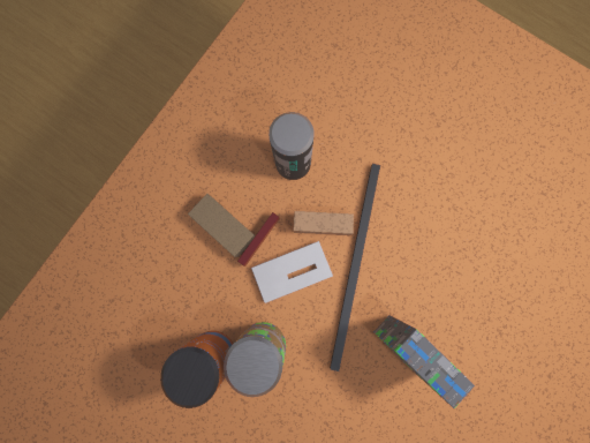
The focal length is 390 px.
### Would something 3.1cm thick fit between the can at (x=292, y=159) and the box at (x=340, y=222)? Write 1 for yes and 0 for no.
1

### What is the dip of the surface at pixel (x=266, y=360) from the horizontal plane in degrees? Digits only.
0

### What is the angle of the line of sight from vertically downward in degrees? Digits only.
7

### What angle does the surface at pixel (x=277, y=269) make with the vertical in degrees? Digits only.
90

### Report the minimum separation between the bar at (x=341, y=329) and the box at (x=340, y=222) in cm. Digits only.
0.9

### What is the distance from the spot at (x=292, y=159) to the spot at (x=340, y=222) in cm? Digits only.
12.3

